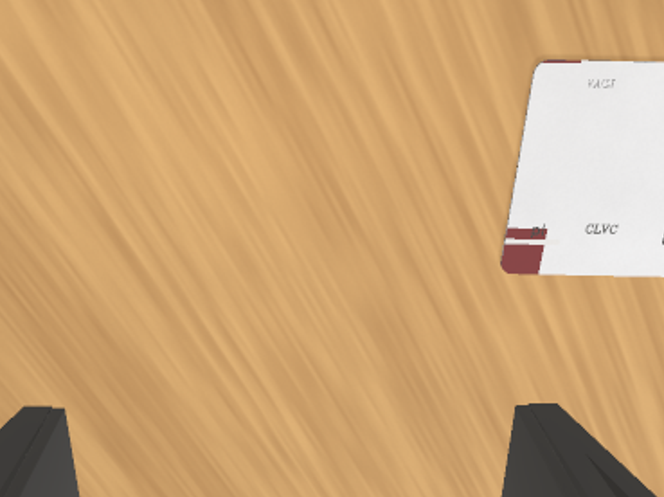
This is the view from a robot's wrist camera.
Need depth of the spot at pixel (204, 216) from the camera.
A. 185 mm
B. 106 mm
Answer: A
Need depth of the spot at pixel (533, 153) from the camera.
A. 319 mm
B. 183 mm
Answer: B
Need depth of the spot at pixel (6, 134) from the camera.
A. 319 mm
B. 174 mm
Answer: B
Need depth of the spot at pixel (391, 69) from the camera.
A. 24 mm
B. 174 mm
C. 90 mm
D. 46 mm
Answer: B
Need depth of the spot at pixel (240, 162) from the camera.
A. 868 mm
B. 180 mm
C. 395 mm
Answer: B
Need depth of the spot at pixel (643, 386) from the camera.
A. 212 mm
B. 441 mm
Answer: A
